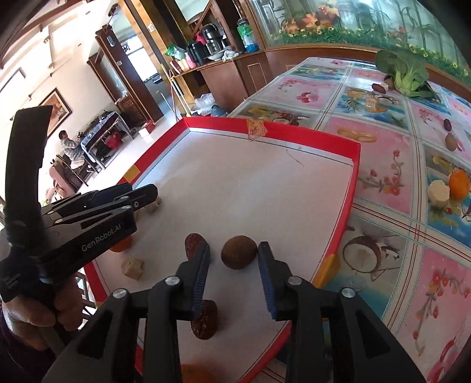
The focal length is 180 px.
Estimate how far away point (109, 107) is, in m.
3.353
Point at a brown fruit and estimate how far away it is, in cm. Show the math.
Position in the image: (239, 252)
Opposite edges: (225, 265), (252, 239)
Size in pixels = √((252 - 225)² + (265 - 239)²) = 37 px
Real size ≈ 2.6 cm
Distance from the camera = focal length × real size / size in pixels = 180 × 2.6 / 37 = 12.6 cm
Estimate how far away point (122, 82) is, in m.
2.404
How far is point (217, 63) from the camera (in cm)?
109.7
